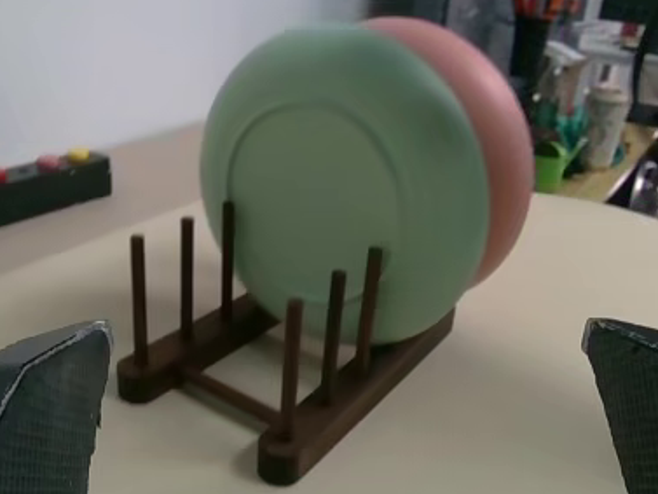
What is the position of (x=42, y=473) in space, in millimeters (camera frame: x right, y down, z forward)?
(-32, 25, 73)

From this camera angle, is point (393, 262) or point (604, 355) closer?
point (604, 355)

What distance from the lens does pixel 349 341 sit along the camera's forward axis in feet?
1.337

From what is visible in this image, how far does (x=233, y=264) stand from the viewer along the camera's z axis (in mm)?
435

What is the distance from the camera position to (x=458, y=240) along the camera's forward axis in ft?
1.204

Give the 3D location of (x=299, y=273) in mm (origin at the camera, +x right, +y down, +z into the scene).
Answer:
(-18, 16, 411)

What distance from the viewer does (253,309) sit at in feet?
1.504

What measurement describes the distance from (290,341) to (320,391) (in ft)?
0.132

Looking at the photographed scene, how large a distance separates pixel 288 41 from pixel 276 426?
0.676 feet

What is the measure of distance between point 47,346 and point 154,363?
0.321 metres

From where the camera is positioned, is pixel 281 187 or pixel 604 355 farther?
pixel 281 187

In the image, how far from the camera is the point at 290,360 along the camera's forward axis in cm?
34.6

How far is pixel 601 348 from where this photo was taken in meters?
0.095

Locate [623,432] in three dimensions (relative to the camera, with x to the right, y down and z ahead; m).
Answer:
(0.039, 0.025, 0.092)

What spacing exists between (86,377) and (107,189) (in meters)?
0.645

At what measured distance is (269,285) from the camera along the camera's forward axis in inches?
16.79

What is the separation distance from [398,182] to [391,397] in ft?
0.436

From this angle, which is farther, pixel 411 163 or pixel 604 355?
pixel 411 163

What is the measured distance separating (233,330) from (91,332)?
1.150ft

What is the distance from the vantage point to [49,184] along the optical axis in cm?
64.0

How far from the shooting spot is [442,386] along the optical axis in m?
0.423
